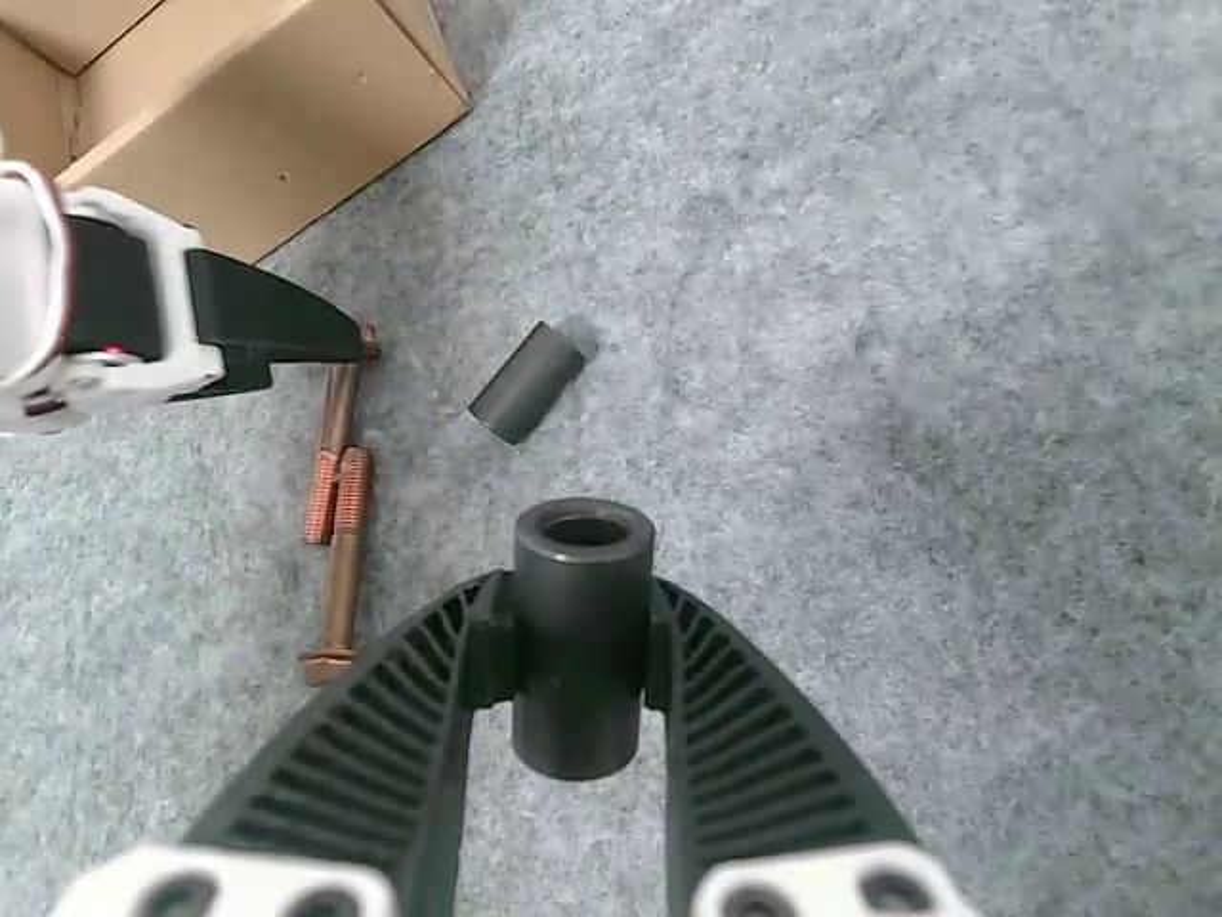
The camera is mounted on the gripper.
Input: how wide the loose black sleeve at (526, 383) is?
Output: About 1.8 centimeters
Input: I need the length of the loose black sleeve at (526, 383).
Output: About 3.4 centimeters
Input: which of the bolts at (340, 501) and the upright black sleeve at (583, 660) does the camera see from farther away
Output: The bolts
Input: Depth to the loose black sleeve at (526, 383), please.
Output: About 24.8 centimeters
